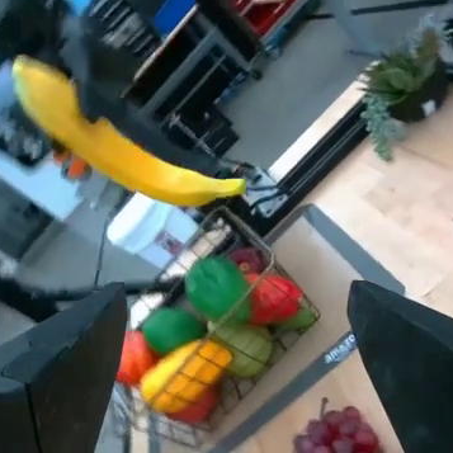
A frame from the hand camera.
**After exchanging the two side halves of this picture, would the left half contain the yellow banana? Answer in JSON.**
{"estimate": "no"}

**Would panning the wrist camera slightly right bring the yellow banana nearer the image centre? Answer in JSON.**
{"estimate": "no"}

